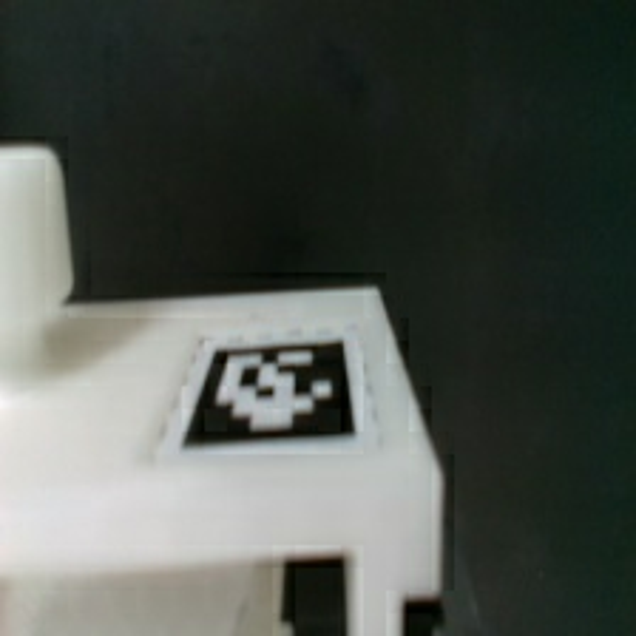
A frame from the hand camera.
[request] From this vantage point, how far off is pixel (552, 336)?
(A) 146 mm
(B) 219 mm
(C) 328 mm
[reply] (A) 146 mm
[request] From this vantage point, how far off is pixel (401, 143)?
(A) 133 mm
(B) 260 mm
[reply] (A) 133 mm
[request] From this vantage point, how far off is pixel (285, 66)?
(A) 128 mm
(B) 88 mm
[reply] (A) 128 mm
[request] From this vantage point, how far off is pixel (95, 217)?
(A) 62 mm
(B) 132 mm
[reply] (B) 132 mm
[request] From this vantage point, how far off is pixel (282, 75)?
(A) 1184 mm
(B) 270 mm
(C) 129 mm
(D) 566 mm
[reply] (C) 129 mm
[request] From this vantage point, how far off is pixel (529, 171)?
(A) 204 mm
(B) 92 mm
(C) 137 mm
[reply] (C) 137 mm
